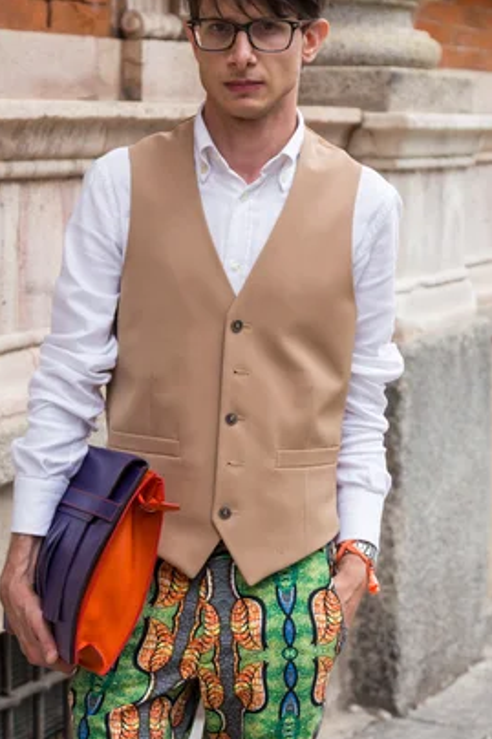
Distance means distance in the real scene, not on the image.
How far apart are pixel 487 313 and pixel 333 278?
370 centimetres

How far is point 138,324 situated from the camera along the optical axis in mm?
2607

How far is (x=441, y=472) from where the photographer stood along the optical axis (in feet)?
17.6

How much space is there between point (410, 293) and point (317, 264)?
272cm

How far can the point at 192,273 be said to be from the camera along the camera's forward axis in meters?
2.57

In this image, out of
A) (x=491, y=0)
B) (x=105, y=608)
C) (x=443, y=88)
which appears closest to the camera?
(x=105, y=608)

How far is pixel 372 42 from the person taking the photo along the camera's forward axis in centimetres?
542

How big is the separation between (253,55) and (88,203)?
318 millimetres

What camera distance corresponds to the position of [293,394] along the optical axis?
2.63 metres

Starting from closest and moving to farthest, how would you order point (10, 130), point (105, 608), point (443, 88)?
1. point (105, 608)
2. point (10, 130)
3. point (443, 88)

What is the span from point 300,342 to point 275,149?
290 millimetres

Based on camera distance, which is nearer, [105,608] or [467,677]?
[105,608]

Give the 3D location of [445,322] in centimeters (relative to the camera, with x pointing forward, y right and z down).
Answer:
(542, 59, -14)

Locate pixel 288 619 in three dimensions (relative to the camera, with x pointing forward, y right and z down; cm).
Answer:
(262, 6, 36)

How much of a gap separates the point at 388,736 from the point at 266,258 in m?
2.82

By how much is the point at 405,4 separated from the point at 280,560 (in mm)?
3313

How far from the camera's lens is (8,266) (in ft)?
12.8

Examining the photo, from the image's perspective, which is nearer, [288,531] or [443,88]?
[288,531]

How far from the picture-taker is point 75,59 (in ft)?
15.2

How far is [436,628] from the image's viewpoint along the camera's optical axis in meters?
5.44

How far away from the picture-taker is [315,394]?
2.65 metres

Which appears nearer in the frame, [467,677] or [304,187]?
[304,187]

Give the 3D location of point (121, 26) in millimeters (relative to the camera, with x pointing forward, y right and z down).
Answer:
(4847, -332, -914)
